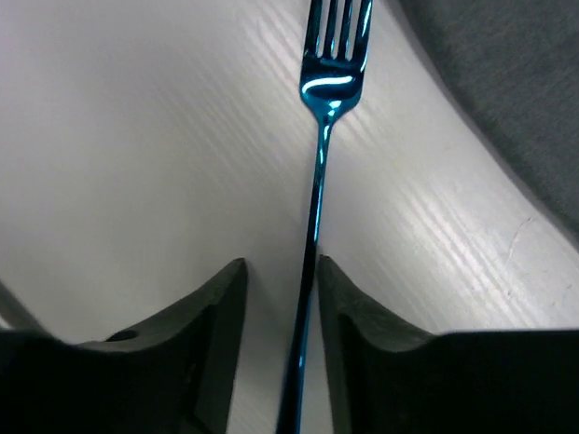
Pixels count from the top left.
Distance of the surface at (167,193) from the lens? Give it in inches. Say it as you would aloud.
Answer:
Six inches
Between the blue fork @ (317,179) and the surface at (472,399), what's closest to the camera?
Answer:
The surface at (472,399)
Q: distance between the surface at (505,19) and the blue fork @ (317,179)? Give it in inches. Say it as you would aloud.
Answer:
Three inches
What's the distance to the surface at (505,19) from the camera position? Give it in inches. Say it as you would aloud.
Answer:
Five inches
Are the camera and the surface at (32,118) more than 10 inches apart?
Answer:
No
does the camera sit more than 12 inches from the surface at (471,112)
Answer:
No
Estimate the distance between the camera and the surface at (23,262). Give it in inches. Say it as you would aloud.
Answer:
Six inches
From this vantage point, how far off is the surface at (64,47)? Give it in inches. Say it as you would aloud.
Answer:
Six inches
